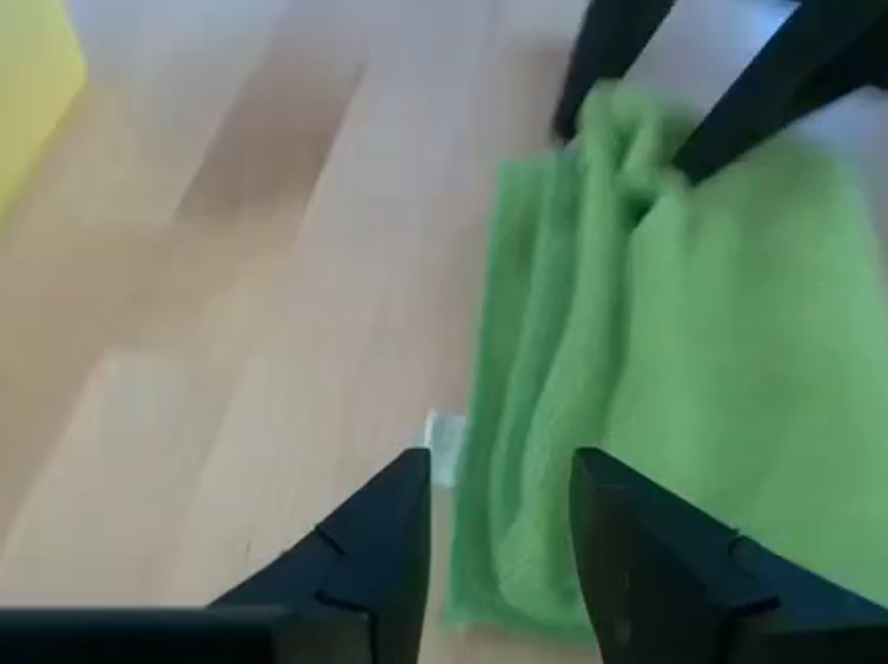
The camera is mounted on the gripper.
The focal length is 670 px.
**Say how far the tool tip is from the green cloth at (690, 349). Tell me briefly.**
It measures 86 millimeters.

